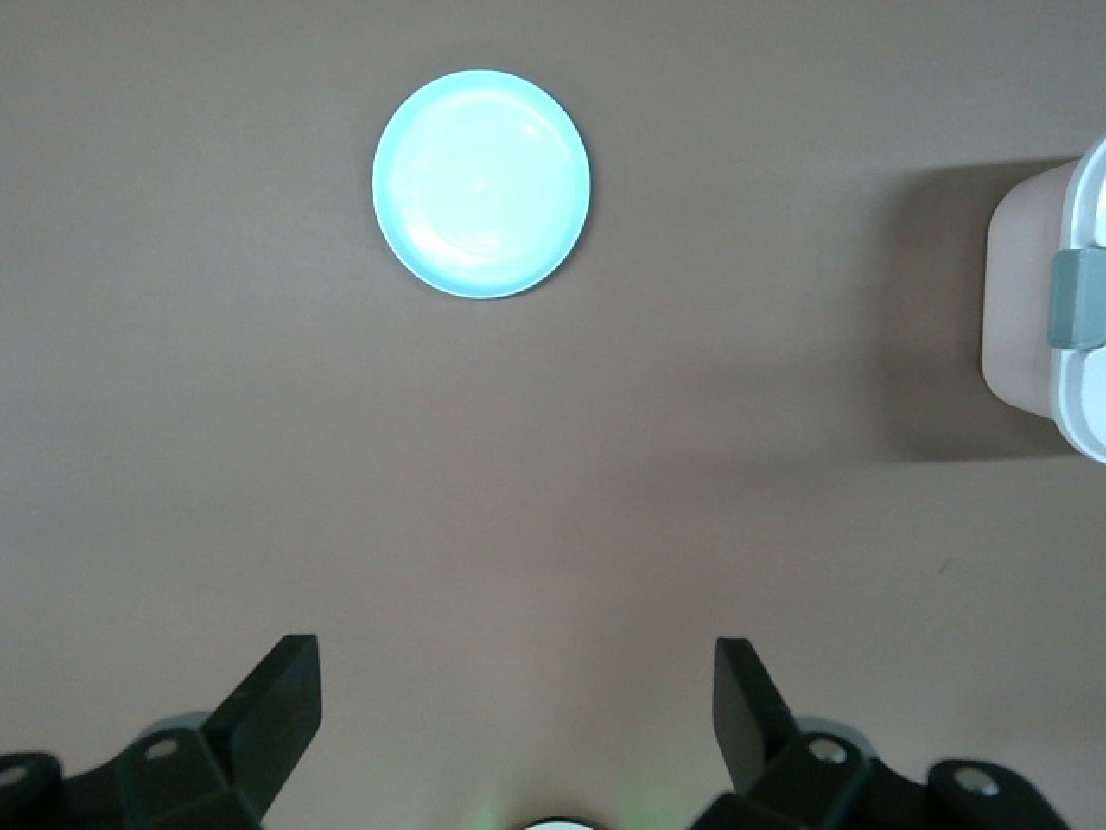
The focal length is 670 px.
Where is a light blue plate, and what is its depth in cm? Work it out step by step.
Pixel: (481, 177)
Edges: (481, 71), (481, 298)
Size in the image = 298 - 71 = 227 px
Actual size ≈ 18.4 cm
Depth = focal length × actual size / size in the image = 670 × 18.4 / 227 = 54.3 cm
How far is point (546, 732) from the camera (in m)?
0.68
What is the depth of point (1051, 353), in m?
0.46
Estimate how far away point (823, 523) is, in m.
0.62
